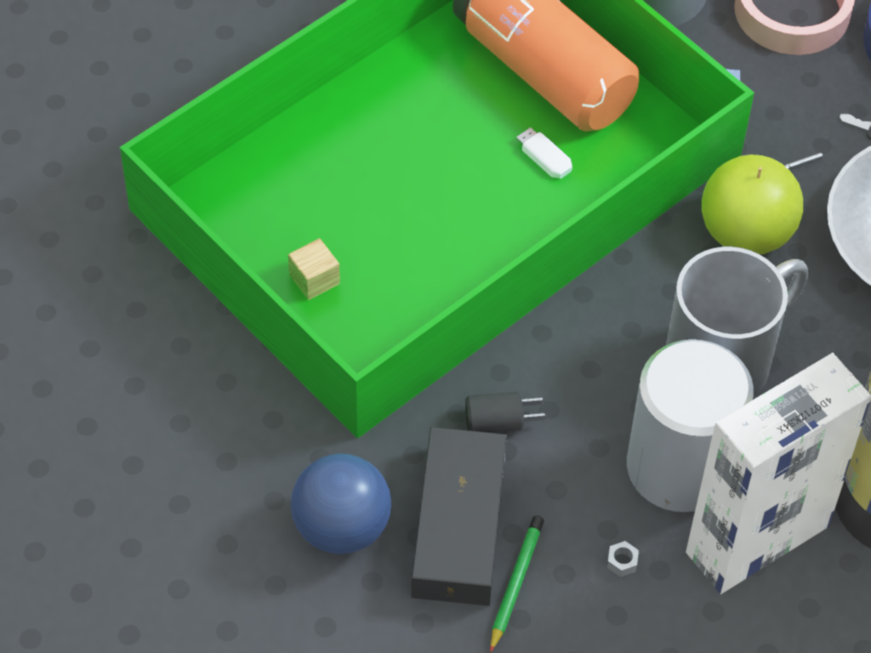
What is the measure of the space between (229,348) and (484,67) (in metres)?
0.317

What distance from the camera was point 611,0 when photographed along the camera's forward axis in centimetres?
177.6

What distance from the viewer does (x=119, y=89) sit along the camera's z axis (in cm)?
179.0

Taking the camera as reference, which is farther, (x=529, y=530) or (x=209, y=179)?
(x=209, y=179)

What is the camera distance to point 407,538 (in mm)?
1581

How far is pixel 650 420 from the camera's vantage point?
152.1 cm

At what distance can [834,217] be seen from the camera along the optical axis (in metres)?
1.704

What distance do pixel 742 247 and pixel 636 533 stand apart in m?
0.235

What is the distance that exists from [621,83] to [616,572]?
0.385 meters

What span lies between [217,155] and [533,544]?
0.402 metres

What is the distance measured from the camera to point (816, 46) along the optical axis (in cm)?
181.6

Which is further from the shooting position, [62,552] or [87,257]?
[87,257]

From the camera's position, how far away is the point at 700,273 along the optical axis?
5.314 feet

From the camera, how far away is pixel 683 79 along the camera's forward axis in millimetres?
1760

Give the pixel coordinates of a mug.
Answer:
[736, 304]

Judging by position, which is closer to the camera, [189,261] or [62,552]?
[62,552]

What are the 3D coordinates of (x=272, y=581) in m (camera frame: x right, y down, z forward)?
(-0.109, 0.170, 1.561)

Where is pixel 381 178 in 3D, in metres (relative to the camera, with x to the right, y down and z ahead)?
(-0.040, -0.111, 1.744)

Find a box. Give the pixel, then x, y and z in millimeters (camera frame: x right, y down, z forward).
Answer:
(458, 516), at (16, 126, 1556)
